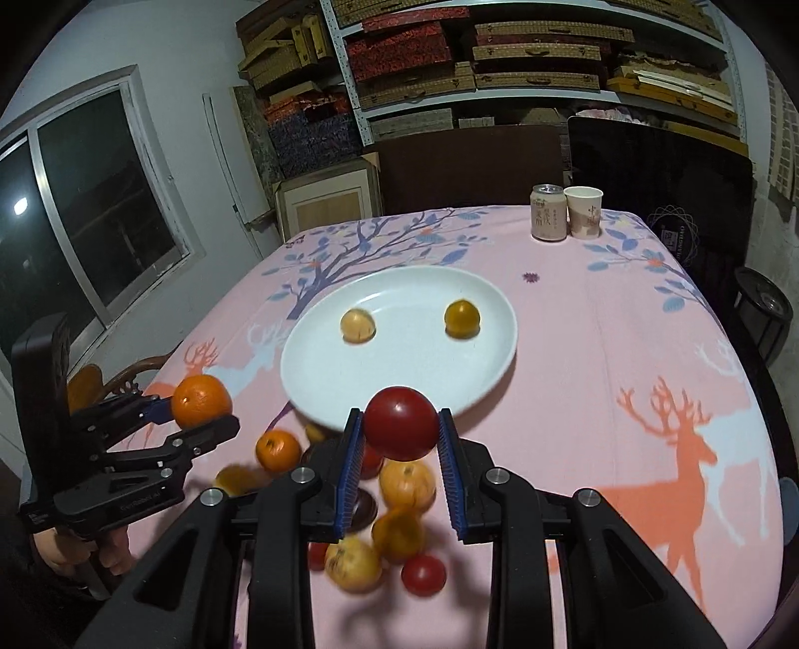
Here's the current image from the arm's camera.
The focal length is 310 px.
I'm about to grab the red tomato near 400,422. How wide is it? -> about 0.028 m
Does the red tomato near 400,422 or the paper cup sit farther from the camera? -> the paper cup
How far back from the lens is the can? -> about 0.422 m
